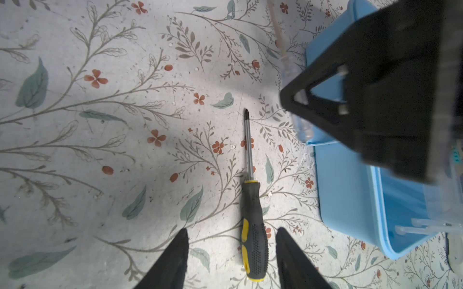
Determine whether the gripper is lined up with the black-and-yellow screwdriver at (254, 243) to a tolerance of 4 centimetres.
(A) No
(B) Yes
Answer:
(A)
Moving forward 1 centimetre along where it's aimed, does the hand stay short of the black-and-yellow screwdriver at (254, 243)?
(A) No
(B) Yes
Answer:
(B)
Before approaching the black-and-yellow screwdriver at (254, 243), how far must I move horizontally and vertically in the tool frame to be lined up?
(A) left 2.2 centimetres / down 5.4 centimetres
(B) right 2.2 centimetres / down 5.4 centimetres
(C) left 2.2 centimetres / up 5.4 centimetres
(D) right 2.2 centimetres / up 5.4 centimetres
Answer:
(B)
